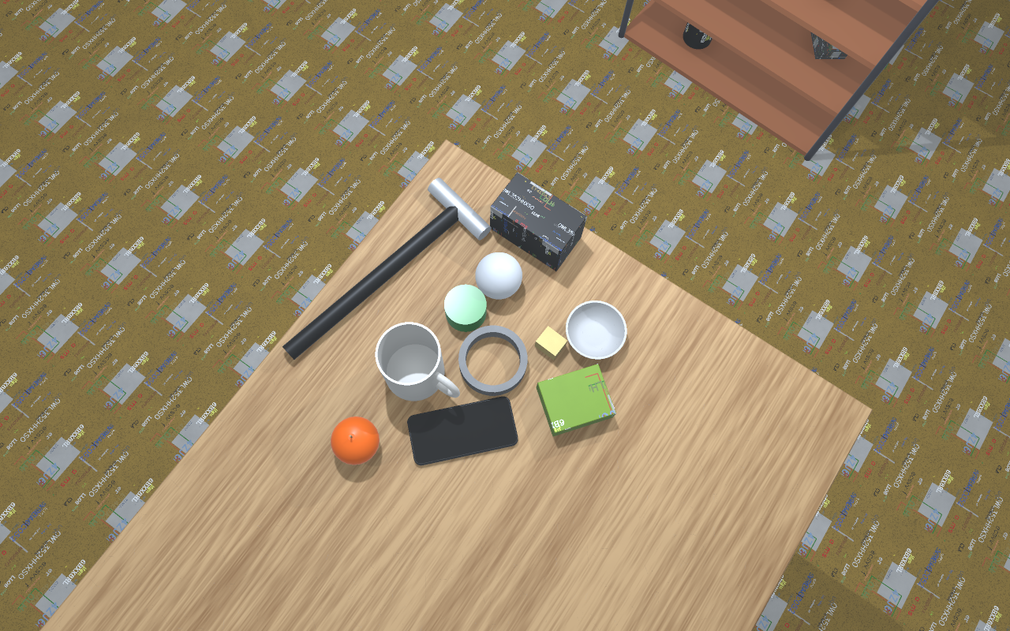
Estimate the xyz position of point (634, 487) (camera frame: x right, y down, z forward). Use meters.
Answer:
(0.174, 0.231, 1.029)

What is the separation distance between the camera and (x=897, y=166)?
2.00m

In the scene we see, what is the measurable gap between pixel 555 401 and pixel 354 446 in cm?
27.1

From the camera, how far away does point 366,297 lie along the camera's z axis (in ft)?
3.57

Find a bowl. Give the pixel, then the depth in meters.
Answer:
(596, 330), 1.092 meters

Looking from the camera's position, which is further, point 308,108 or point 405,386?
point 308,108

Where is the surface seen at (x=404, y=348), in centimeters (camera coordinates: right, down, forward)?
(-14.2, 4.6, 107.7)

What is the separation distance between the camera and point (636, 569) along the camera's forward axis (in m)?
1.00

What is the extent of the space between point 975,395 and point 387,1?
1822 millimetres

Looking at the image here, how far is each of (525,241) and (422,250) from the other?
0.493ft

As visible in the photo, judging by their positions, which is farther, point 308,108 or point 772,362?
point 308,108

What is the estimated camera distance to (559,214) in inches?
42.05

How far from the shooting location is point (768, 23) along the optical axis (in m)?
1.89

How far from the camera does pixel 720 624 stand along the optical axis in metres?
0.98

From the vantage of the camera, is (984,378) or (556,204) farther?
(984,378)

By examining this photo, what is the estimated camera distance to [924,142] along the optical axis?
2030 mm

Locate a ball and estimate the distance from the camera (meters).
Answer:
(499, 275), 1.049 meters

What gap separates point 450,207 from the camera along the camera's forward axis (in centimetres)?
112.4

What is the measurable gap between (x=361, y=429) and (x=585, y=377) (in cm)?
30.7
